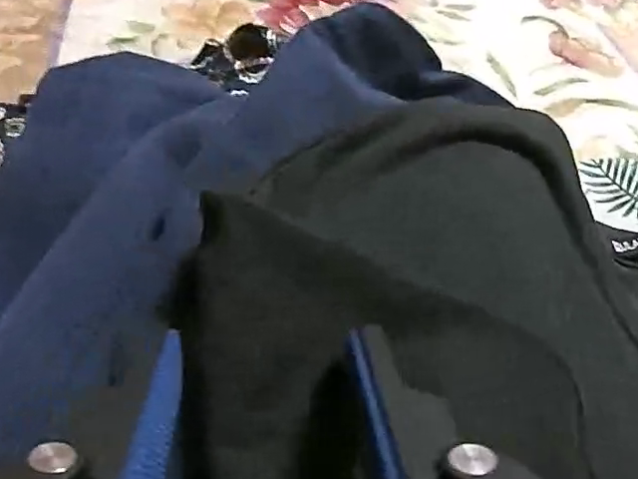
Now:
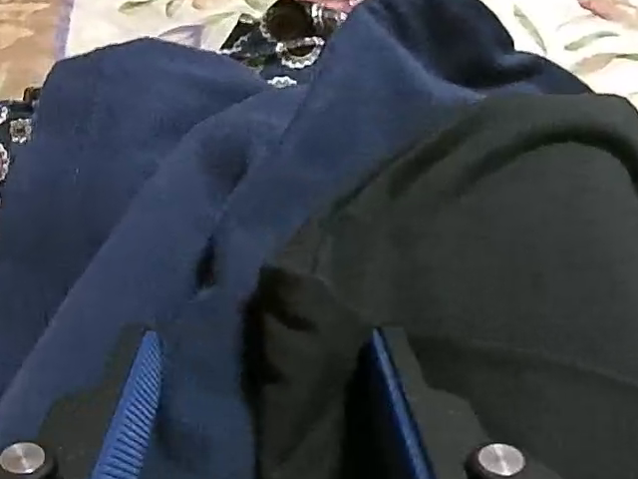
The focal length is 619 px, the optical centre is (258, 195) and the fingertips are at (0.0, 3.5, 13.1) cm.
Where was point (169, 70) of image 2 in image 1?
[143, 78]
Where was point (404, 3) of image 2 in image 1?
[344, 25]
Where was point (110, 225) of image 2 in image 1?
[83, 199]
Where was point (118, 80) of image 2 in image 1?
[99, 85]
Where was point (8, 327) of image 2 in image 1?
out of view
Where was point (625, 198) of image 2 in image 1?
[540, 201]
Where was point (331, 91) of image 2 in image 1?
[272, 92]
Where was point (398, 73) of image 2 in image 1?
[332, 81]
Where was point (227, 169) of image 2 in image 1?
[183, 155]
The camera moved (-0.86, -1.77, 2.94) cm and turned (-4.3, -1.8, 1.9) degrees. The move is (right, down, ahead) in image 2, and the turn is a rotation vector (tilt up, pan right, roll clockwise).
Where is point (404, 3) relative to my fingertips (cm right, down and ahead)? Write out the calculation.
In image 1: (344, 25)
Lens distortion: too large to triangulate
Depth by eye ≈ 15.8 cm
Right of the camera ≈ 3.9 cm
Down from the camera ≈ -5.2 cm
Offset = (right, down, depth) - fingertips = (3.9, -5.2, 15.8) - (0.0, 3.5, 13.1) = (3.9, -8.7, 2.7) cm
Between the fingers? no
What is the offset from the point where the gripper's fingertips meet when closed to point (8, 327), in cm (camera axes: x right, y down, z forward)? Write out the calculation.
In image 1: out of view, so can't triangulate
Depth by eye ≈ 13.7 cm
Right of the camera ≈ -6.0 cm
Down from the camera ≈ 3.2 cm
Offset = (right, down, depth) - fingertips = (-6.0, 3.2, 13.7) - (0.0, 3.5, 13.1) = (-6.0, -0.3, 0.6) cm
Between the fingers? no
